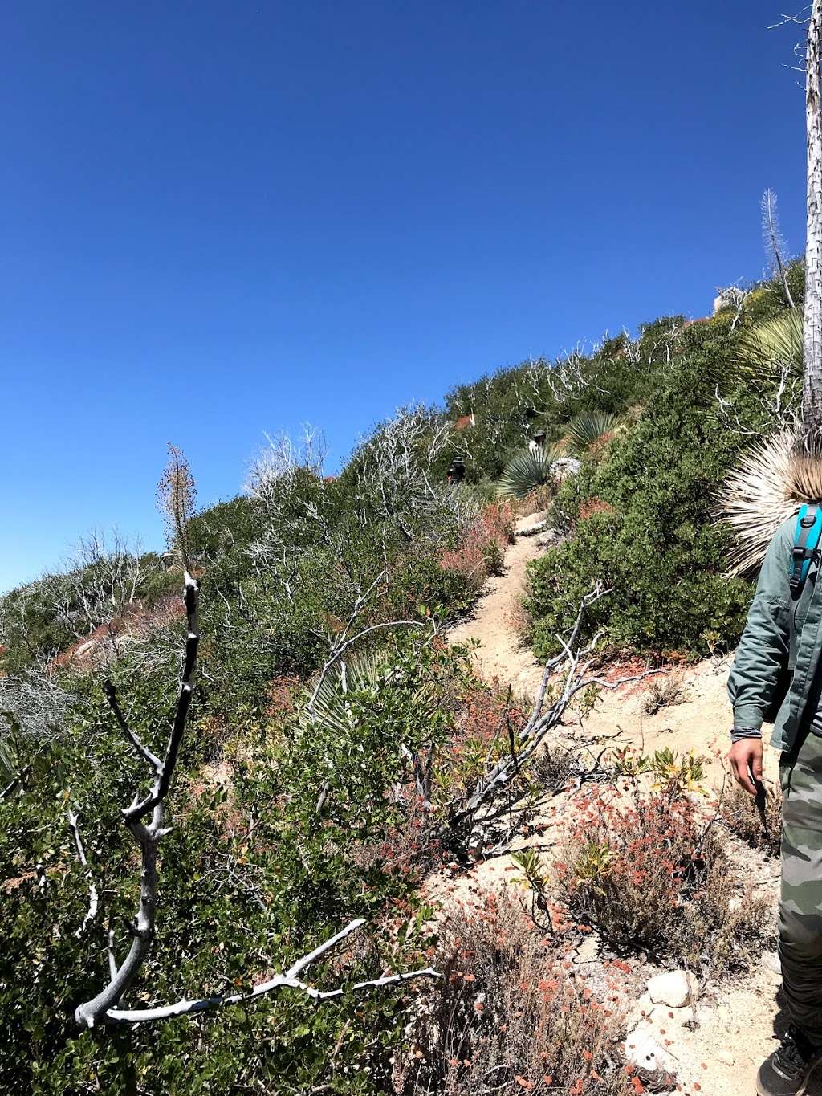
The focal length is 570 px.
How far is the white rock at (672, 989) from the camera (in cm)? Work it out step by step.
Opposite edges: (646, 988), (698, 988)
Actual span ≈ 22.1 cm
Span in the image = 698 - 646 = 52 px
Distance from the camera = focal length * actual span / span in the image = 570 * 22.1 / 52 = 242.2 cm
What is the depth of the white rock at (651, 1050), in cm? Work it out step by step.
Opposite edges: (632, 1031), (672, 1073)
Actual span ≈ 22.1 cm
Span in the image = sqrt((672 - 632)^2 + (1073 - 1031)^2) = 58 px
Distance from the camera = focal length * actual span / span in the image = 570 * 22.1 / 58 = 217.2 cm
